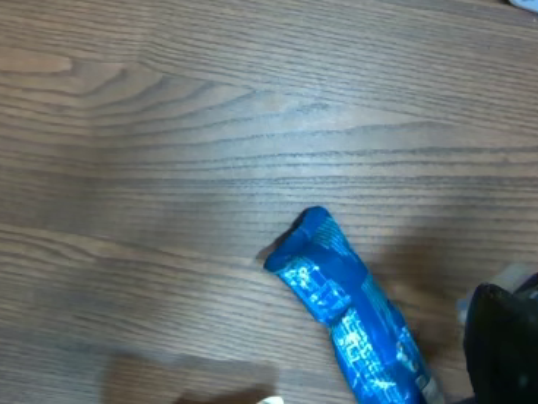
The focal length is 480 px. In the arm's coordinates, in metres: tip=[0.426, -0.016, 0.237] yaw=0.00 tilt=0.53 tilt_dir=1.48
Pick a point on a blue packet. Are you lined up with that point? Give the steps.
Blue packet: at (317, 264)
Spot straight below the gripper: (190, 215)
Gap right in the picture ≈ 0.084 m
Gap up in the picture ≈ -0.029 m
Picture right, in the arm's axes = (cos(yaw), sin(yaw)) = (cos(0.00), sin(0.00)) = (1.000, 0.000)
Picture up, in the arm's axes = (-sin(yaw), cos(yaw)) = (0.000, 1.000)
Move = gap right · picture right + gap up · picture up = 0.084 · (1.000, 0.000) + (-0.029) · (0.000, 1.000) = (0.084, -0.029) m
New position = tip + move = (0.426, -0.016) + (0.084, -0.029) = (0.510, -0.045) m
Length of the move = √(0.084² + (-0.029)²) = 0.089 m
Lined up (within 0.02 m)? 0.089 ≥ 0.02, so no
